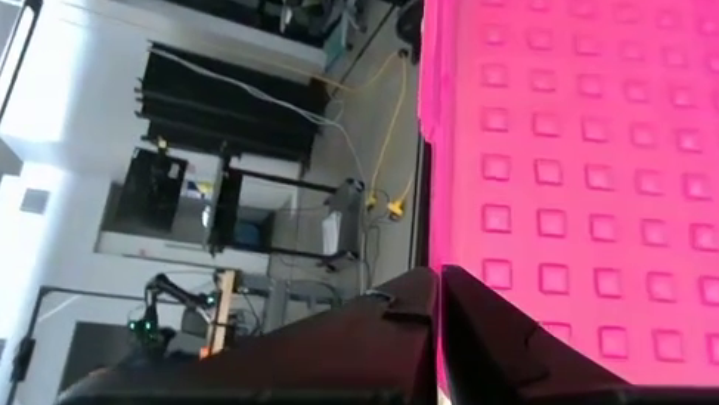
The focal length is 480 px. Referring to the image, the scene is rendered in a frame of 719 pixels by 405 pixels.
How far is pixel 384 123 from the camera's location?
3.573 m

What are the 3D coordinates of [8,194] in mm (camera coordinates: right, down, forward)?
(-2833, -65, 4044)

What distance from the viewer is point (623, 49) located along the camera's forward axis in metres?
0.152

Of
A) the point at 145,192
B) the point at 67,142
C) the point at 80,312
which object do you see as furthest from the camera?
the point at 67,142

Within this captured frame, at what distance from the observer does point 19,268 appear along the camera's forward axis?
12.959ft

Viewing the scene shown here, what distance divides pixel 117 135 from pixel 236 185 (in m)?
1.834

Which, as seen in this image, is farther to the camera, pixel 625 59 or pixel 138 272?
pixel 138 272

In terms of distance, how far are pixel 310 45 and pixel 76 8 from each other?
2.185 metres

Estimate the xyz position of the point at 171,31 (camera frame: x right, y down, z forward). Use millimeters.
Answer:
(-1825, -1671, 4811)

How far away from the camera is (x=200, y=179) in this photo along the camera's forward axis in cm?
345.9

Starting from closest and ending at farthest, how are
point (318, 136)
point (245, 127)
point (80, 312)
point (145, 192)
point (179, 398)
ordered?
point (179, 398) < point (145, 192) < point (80, 312) < point (245, 127) < point (318, 136)

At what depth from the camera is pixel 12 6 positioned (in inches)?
149.51

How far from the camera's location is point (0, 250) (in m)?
3.933

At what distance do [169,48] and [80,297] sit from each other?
241.2 cm

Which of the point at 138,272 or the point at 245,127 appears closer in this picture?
the point at 138,272

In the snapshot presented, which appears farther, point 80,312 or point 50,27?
point 50,27

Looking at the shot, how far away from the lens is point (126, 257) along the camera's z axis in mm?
4203

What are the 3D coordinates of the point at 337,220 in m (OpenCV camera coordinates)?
(-0.162, 0.142, 3.708)

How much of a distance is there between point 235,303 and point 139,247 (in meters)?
1.480

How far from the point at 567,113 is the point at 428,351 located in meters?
0.105

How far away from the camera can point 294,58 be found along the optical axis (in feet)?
16.864

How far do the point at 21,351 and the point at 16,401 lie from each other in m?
0.380

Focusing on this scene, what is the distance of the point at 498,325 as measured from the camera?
0.243 feet
